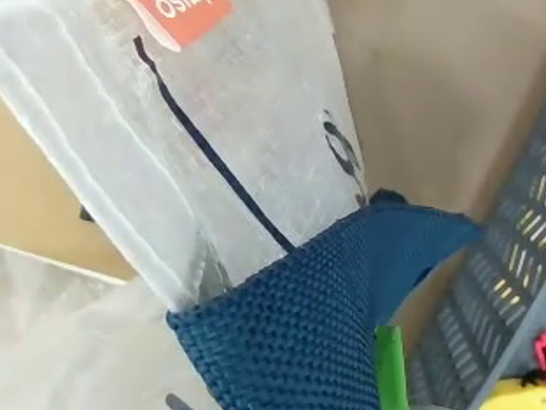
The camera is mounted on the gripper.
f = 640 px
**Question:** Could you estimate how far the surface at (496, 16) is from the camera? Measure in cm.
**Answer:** 33.0

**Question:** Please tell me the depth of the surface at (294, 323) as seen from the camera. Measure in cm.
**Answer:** 8.5

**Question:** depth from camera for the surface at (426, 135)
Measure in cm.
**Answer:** 34.4

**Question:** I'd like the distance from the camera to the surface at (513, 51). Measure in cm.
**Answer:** 33.1

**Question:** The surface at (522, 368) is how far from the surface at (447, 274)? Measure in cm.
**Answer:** 7.6

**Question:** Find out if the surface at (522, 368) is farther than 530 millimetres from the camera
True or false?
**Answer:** false

